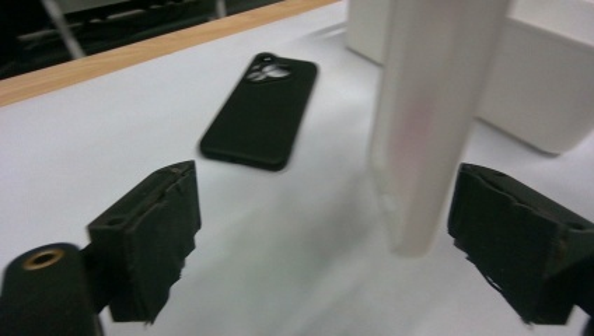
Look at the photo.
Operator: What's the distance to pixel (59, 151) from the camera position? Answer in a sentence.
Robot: The distance between the lens and pixel (59, 151) is 25.5 cm.
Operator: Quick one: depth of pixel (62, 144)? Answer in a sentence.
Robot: Pixel (62, 144) is at a depth of 26.1 cm.
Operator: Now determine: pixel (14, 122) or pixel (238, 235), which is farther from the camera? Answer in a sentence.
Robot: Between pixel (14, 122) and pixel (238, 235), the one lying at greater depth is pixel (14, 122).
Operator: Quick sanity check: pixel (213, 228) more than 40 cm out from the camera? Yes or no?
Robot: No
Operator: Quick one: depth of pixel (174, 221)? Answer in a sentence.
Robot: The range from the camera to pixel (174, 221) is 7.9 cm.
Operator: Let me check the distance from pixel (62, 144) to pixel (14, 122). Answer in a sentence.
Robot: The real-world distance between pixel (62, 144) and pixel (14, 122) is approximately 6.3 cm.
